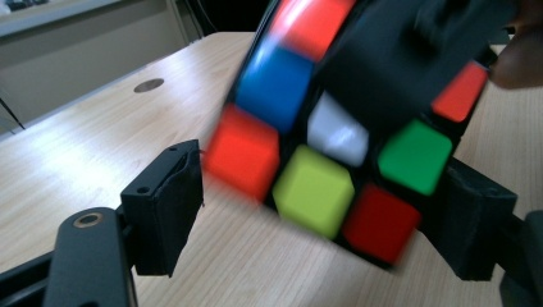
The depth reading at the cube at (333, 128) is 8 cm.
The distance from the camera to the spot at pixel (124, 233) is 7 cm.
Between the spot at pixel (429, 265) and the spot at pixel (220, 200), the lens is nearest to the spot at pixel (429, 265).
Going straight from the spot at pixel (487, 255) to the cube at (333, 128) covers 5 cm.
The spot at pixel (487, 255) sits 7 cm from the camera.
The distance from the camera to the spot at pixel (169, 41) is 177 cm.
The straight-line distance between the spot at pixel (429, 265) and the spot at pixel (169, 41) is 194 cm.
